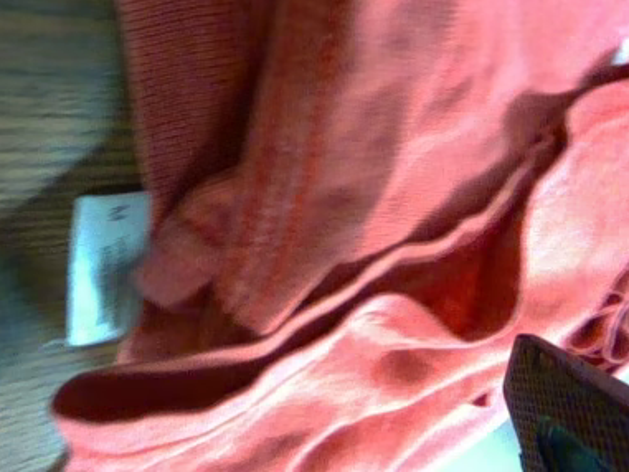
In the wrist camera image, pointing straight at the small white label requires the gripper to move up.
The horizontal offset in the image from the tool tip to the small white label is 27 mm left.
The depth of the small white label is 102 mm.
